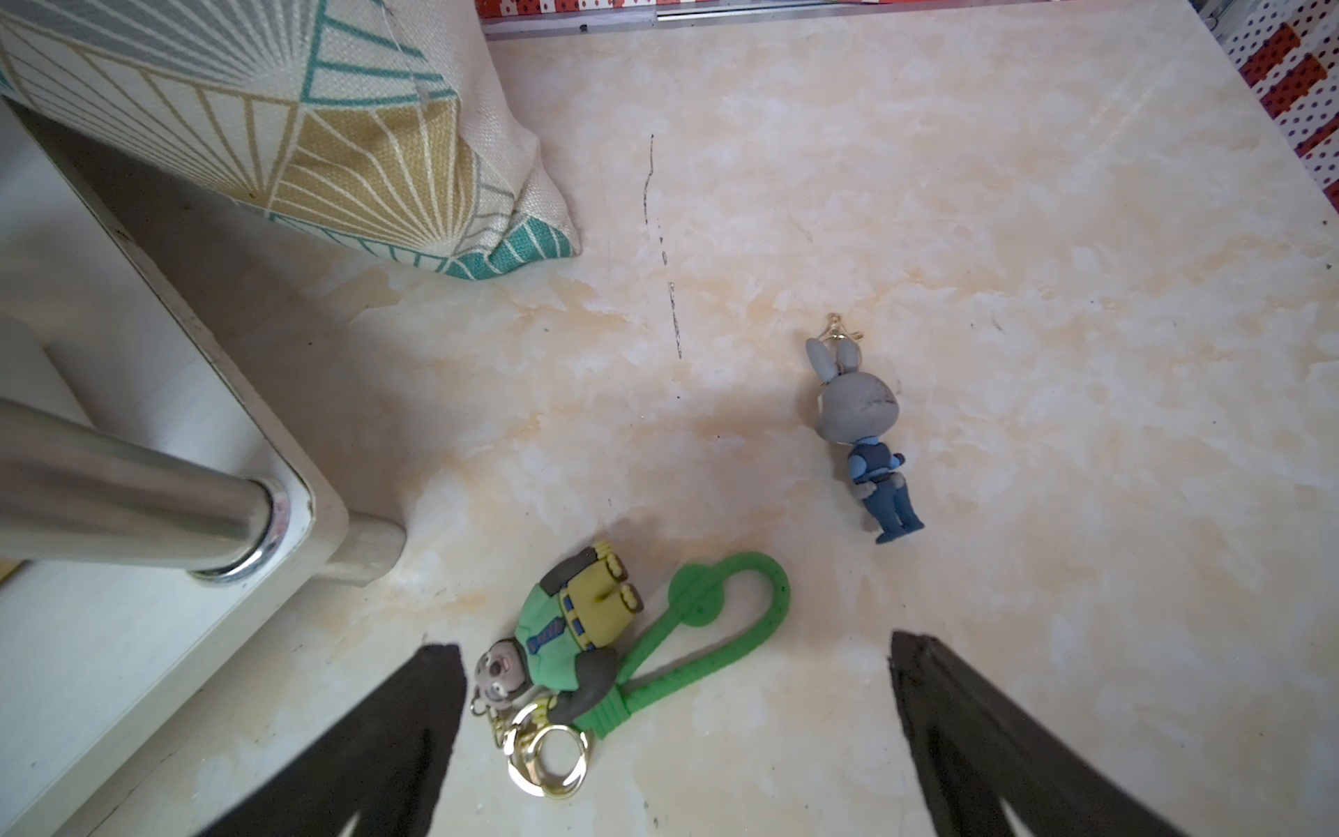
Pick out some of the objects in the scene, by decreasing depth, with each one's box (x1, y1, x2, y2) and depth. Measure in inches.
1. grey rabbit figurine: [805, 336, 924, 544], 7.5 in
2. patterned fabric cushion: [0, 0, 579, 280], 7.0 in
3. green sloth keychain: [471, 542, 790, 799], 6.6 in

